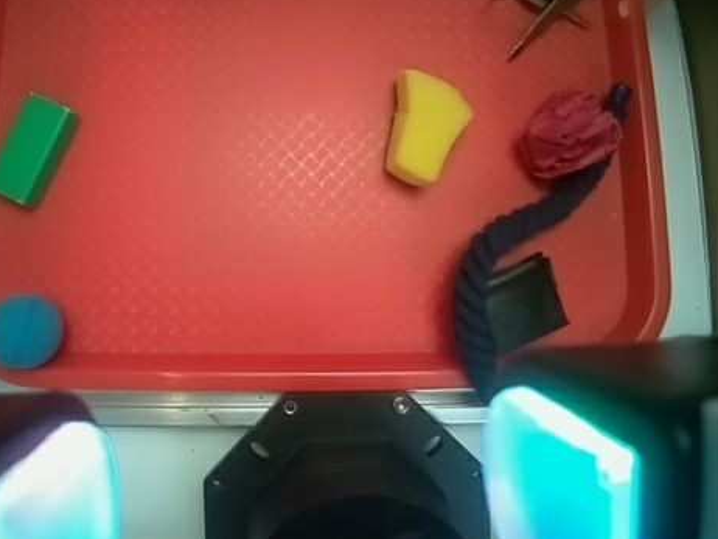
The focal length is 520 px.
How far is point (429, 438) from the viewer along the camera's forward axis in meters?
0.273

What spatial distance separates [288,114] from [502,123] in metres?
0.128

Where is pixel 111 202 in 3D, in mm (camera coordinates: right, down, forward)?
(-141, -38, 278)

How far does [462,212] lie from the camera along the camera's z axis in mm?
305

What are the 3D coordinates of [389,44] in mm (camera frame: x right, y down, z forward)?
(19, -135, 303)

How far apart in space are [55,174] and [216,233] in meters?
0.101

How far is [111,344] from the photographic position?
0.276 meters

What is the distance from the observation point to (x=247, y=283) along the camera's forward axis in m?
0.287

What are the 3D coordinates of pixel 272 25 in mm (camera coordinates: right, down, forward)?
(-50, -145, 294)

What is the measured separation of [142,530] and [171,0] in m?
0.308

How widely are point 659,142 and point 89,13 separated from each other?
0.348 m

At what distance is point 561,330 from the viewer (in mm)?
308

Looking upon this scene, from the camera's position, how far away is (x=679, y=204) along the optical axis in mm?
326

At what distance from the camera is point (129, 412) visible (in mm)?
277

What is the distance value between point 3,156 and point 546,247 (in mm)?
318

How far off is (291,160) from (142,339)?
132 millimetres

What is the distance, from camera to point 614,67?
0.320 m

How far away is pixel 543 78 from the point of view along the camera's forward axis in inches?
12.42
